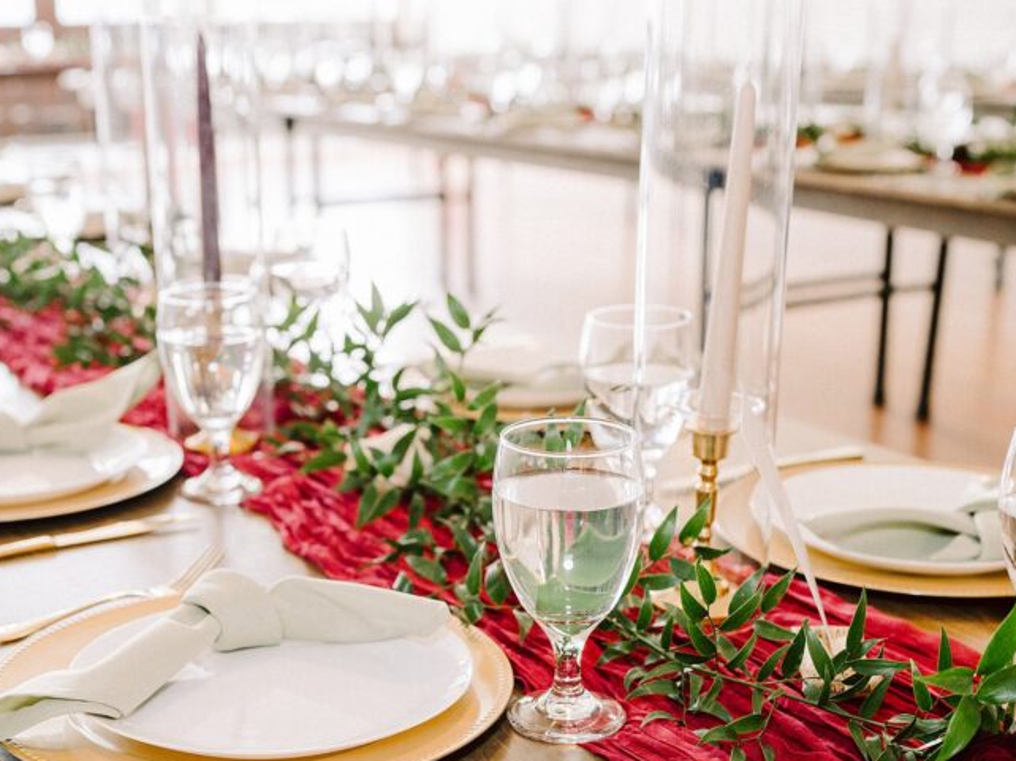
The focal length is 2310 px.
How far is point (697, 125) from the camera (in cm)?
158.1
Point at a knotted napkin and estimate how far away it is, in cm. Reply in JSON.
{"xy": [200, 633], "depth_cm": 147.6}
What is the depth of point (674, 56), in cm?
158.0
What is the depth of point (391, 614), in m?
1.52
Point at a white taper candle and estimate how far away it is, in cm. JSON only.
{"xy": [727, 276], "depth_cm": 153.5}
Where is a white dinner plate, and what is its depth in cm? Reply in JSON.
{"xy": [296, 693], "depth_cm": 146.2}
